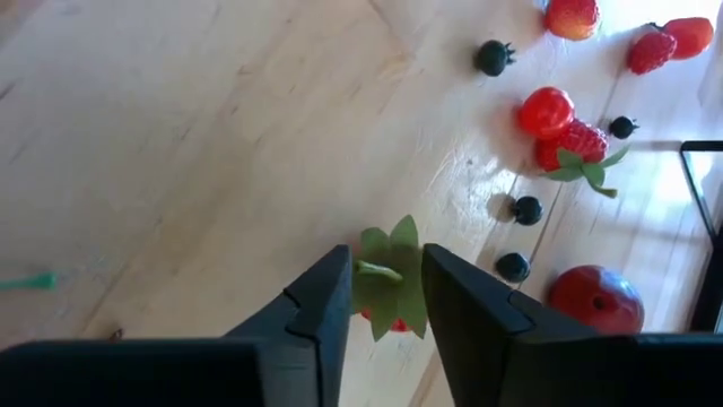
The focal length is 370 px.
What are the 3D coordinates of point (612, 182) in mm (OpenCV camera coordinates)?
(181, -15, 260)

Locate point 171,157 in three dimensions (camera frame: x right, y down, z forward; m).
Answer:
(-0.051, -0.012, 0.099)

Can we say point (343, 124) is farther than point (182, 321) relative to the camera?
Yes

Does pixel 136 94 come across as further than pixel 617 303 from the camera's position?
No

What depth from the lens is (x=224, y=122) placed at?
106 mm

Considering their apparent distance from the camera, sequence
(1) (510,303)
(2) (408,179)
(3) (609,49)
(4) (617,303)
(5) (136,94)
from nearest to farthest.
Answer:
(1) (510,303)
(5) (136,94)
(2) (408,179)
(4) (617,303)
(3) (609,49)

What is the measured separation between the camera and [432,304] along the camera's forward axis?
100 mm

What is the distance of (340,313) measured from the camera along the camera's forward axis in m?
0.079

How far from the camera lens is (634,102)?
0.266 metres

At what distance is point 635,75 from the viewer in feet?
0.862

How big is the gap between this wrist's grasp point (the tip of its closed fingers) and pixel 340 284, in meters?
0.033

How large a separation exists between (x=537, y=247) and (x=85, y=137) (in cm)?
21.3

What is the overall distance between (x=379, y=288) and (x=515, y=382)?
6.0cm

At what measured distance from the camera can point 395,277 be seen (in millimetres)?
115

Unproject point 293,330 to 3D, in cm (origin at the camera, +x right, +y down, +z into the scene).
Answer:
(-1.1, 2.1, 6.1)

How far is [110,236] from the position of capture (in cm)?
9.3

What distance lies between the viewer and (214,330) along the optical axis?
111mm

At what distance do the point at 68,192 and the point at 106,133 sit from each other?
0.017 metres

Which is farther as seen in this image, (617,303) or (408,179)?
(617,303)

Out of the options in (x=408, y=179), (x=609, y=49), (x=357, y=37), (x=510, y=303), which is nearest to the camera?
(x=510, y=303)

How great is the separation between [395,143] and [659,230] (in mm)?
317

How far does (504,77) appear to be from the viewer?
0.177m

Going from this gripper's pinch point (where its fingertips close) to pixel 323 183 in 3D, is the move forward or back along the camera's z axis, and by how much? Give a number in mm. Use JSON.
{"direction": "forward", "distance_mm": 18}

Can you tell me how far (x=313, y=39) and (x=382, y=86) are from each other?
1.22 inches

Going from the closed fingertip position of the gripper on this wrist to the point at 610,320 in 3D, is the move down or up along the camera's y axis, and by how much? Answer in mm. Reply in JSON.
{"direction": "down", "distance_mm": 44}

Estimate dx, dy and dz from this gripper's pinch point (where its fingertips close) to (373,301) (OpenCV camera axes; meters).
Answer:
(-0.006, 0.012, 0.008)

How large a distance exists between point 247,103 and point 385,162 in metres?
0.056
